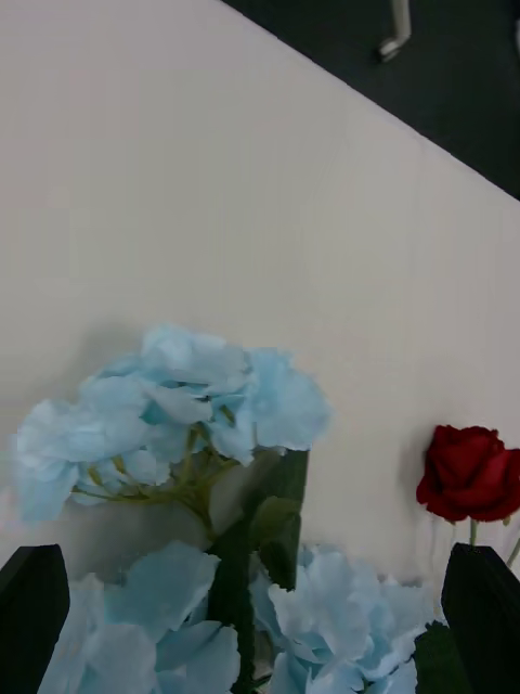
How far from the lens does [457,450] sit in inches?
13.78

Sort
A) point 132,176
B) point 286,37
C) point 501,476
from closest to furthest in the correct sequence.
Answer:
1. point 132,176
2. point 501,476
3. point 286,37

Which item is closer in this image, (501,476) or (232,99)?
(232,99)

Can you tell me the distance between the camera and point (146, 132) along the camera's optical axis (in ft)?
0.794

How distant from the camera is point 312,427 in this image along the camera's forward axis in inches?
8.06

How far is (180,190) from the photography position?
0.834 ft

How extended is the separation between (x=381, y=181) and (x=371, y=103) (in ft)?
0.202

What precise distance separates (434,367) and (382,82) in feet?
4.321

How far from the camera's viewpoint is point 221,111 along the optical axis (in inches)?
10.50

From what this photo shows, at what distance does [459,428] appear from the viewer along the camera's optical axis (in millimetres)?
416

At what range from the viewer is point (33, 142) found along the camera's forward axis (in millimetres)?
212

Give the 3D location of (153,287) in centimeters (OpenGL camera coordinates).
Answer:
(-6.1, 3.5, -24.7)

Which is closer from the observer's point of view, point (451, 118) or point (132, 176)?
point (132, 176)

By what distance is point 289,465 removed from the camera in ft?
0.941

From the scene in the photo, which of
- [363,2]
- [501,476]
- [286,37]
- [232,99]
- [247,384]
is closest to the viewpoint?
[247,384]

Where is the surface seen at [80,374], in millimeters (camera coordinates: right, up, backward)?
(-95, -15, -227)

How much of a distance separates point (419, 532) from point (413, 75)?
1.559 m

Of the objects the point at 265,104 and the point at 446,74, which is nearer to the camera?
the point at 265,104

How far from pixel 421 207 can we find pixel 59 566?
1.243 feet

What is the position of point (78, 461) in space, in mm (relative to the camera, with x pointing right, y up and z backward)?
(-76, -48, -178)

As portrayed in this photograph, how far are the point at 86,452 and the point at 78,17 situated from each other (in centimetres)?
22.3

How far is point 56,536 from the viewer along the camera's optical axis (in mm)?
223

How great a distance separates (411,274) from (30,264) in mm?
294
